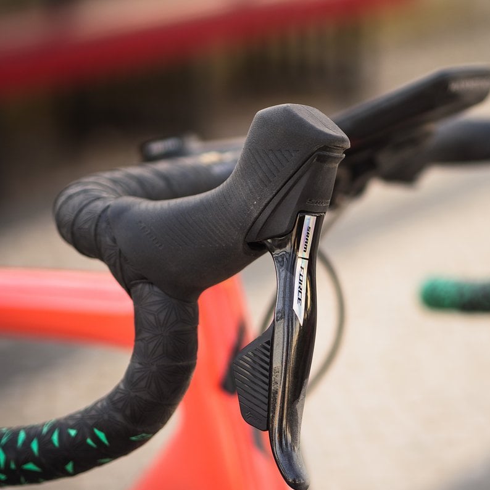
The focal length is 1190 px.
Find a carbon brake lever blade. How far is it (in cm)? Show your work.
Position in the image: (292, 345)
Edges: (286, 480), (298, 216)
Size in pixels = sqrt((298 - 286)^2 + (480 - 216)^2) = 264 px
Physical size ≈ 12.2 cm
Distance from the camera = focal length * physical size / size in pixels = 1190 * 12.2 / 264 = 55.0 cm
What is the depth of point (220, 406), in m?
0.774
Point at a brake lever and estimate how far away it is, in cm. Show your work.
Position in the image: (292, 315)
Edges: (281, 475), (340, 131)
Size in pixels = sqrt((340 - 281)^2 + (475 - 131)^2) = 349 px
Physical size ≈ 16.0 cm
Distance from the camera = focal length * physical size / size in pixels = 1190 * 16.0 / 349 = 54.6 cm
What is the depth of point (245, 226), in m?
0.550
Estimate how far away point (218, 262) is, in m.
0.572
